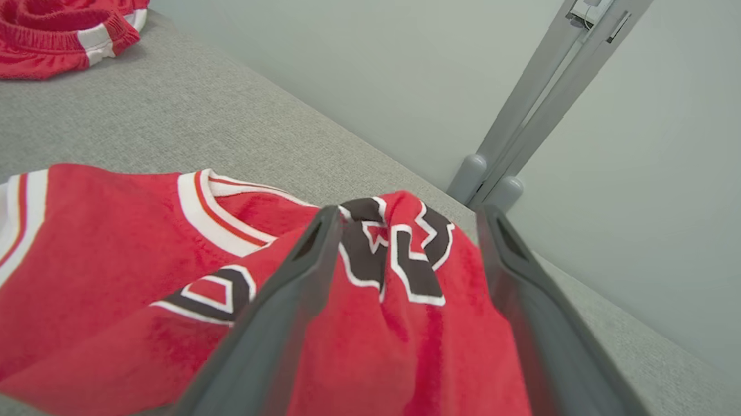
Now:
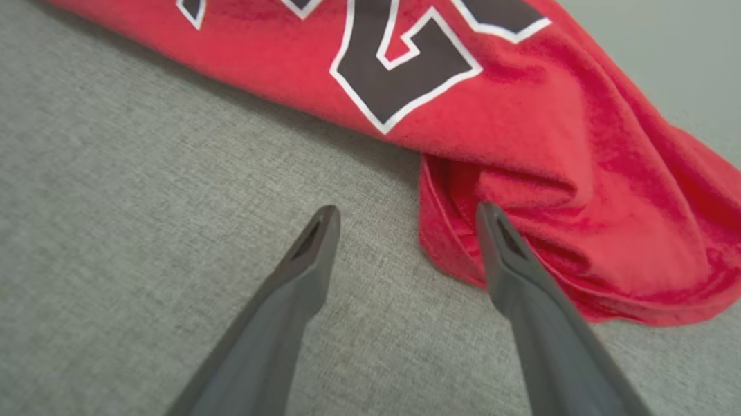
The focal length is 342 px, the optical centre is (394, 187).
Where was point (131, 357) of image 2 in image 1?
out of view
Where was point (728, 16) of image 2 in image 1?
[723, 237]
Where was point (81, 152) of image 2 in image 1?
out of view
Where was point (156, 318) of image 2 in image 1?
out of view
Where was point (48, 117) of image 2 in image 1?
out of view
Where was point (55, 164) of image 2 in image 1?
out of view
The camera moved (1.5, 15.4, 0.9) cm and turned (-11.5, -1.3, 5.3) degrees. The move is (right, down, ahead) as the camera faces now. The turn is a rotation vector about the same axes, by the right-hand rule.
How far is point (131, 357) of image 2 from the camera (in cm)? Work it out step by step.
In image 1: out of view, so can't triangulate
Estimated depth ~ 9.2 cm
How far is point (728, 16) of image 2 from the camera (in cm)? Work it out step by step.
In image 1: (723, 237)
Lens distortion: too large to triangulate
Estimated depth ~ 40.2 cm
